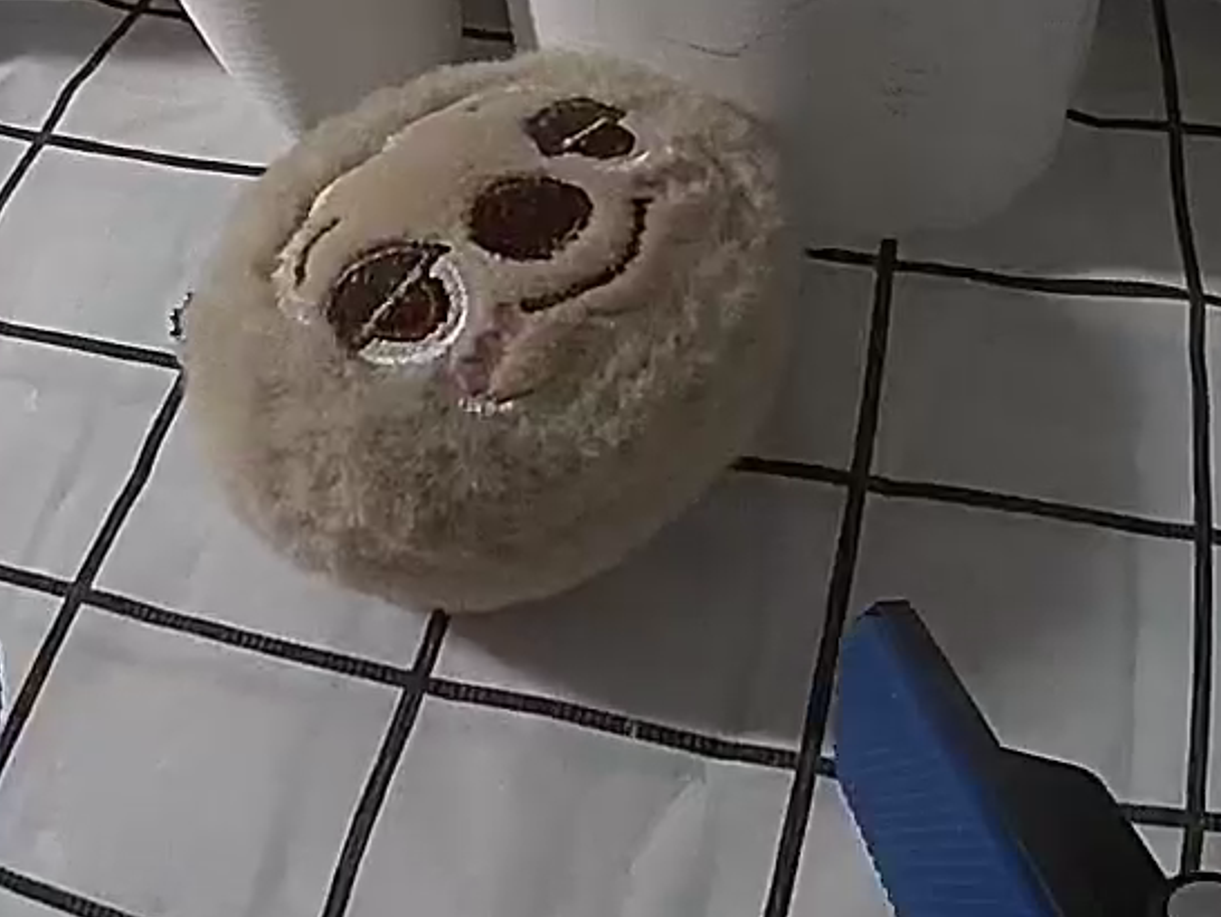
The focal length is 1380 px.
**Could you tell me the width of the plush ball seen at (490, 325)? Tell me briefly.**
0.070 metres

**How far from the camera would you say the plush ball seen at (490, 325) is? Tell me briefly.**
It's 0.142 metres away.

